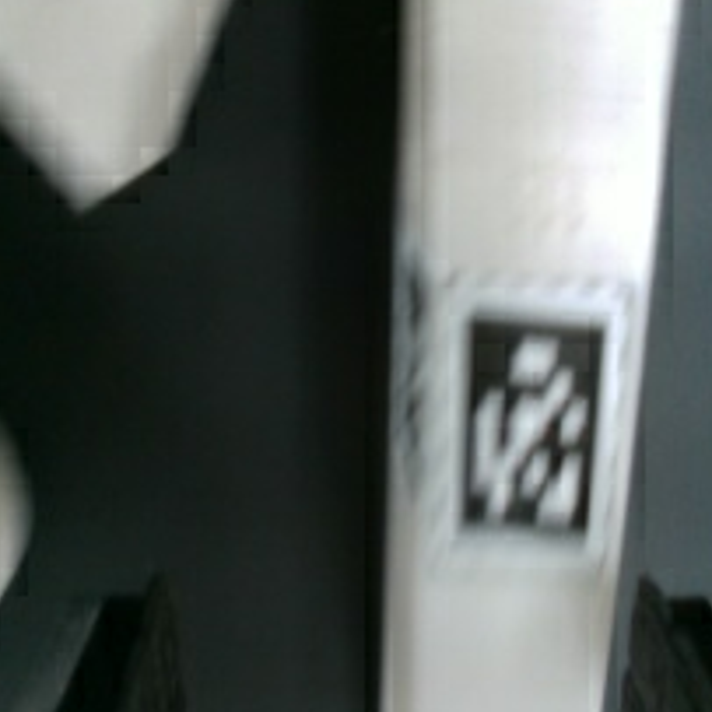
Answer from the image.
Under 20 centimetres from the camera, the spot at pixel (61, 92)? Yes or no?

yes

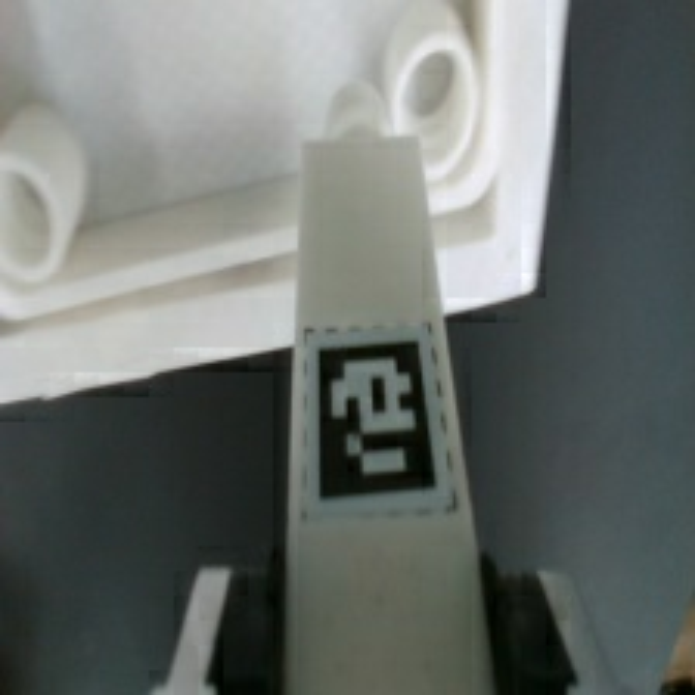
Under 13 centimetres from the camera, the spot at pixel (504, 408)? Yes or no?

no

